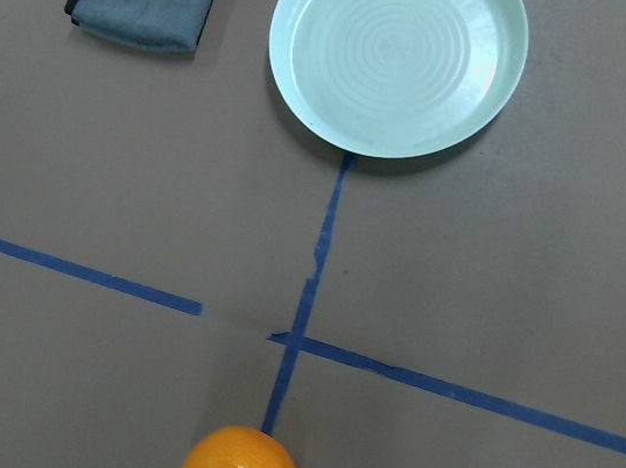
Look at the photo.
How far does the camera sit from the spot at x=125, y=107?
42.8 cm
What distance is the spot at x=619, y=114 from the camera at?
38.5 cm
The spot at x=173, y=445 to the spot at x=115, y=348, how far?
8.1 cm
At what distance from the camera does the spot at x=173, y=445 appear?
37.7 cm
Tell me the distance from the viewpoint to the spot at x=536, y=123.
39.0 cm
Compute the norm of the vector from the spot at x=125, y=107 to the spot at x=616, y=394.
41.0 cm
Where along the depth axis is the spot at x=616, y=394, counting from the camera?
35.5 cm
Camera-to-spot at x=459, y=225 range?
38.4 cm
